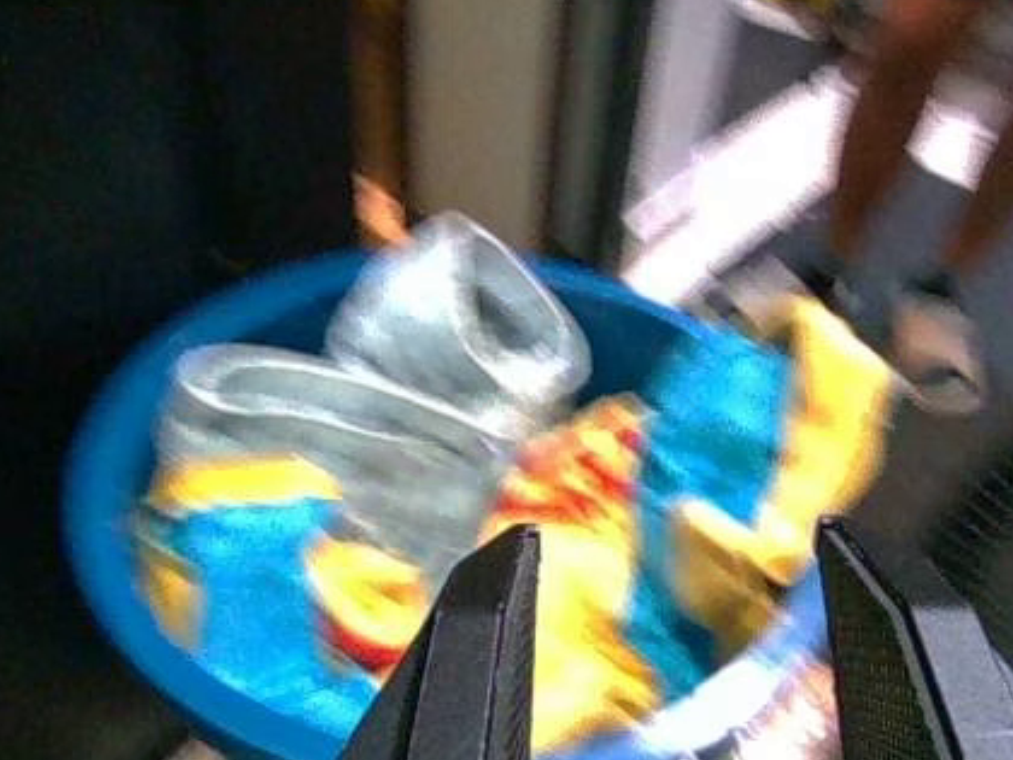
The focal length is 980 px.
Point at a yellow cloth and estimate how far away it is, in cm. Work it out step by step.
Pixel: (732, 565)
Edge pixels: (706, 625), (856, 338)
Size in the image = sqrt((856 - 706)^2 + (625 - 338)^2) = 324 px
True size ≈ 14.7 cm
Depth = focal length * true size / size in the image = 980 * 14.7 / 324 = 44.5 cm
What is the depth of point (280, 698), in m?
0.359
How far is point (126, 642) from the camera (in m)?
0.330
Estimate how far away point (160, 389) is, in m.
0.423
